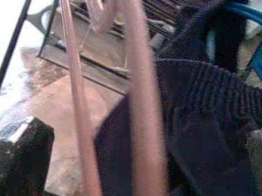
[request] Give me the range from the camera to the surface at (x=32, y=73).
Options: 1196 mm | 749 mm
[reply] 1196 mm
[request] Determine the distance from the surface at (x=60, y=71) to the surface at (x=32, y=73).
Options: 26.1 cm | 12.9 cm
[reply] 12.9 cm
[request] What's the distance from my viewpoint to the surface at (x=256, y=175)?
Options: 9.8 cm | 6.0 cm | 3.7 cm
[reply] 9.8 cm
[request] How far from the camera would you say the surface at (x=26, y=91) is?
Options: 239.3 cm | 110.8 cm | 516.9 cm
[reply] 110.8 cm
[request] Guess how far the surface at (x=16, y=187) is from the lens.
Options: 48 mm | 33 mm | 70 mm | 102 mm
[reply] 70 mm
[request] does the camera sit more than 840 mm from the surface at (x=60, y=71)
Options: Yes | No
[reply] Yes
